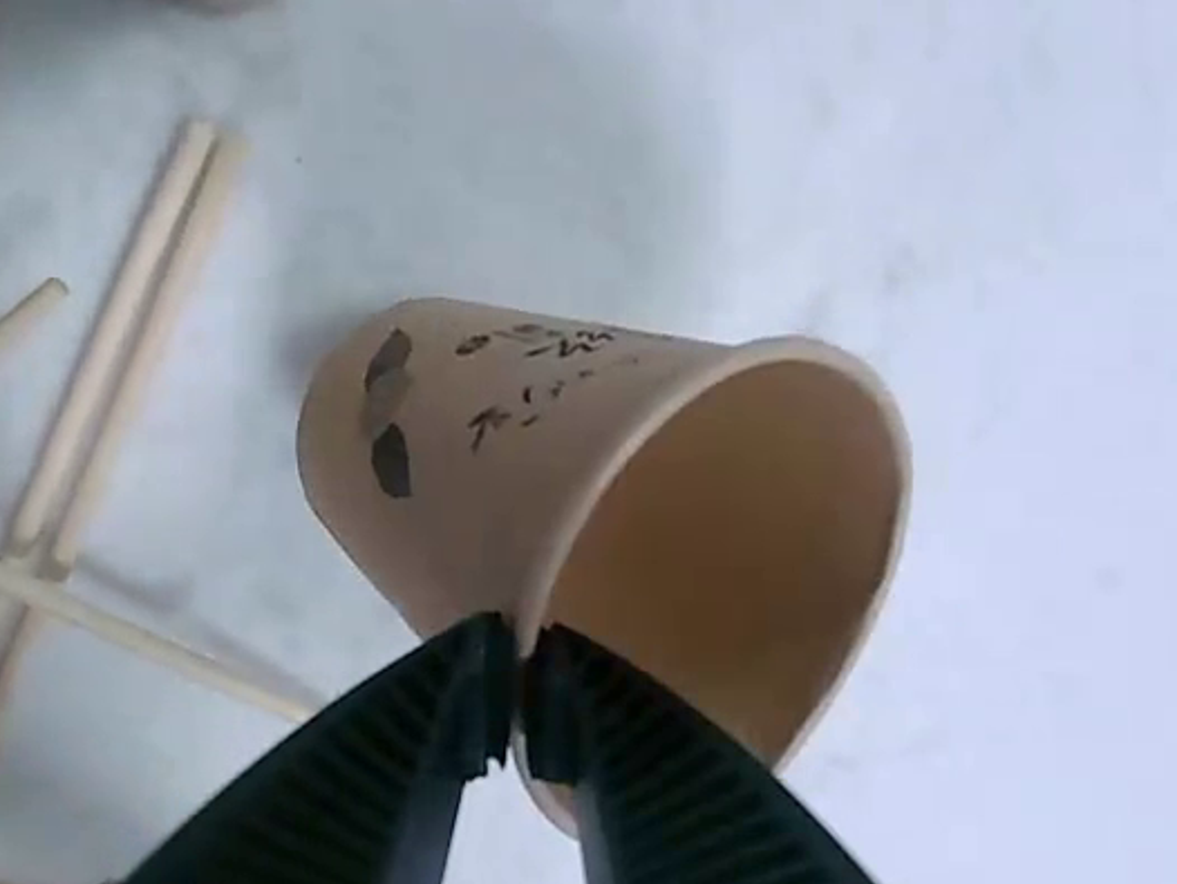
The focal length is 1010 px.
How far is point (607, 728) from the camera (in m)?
0.114
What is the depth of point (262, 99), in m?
0.194
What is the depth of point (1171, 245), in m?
0.209
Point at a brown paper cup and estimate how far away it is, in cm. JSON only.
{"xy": [681, 500], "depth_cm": 19.4}
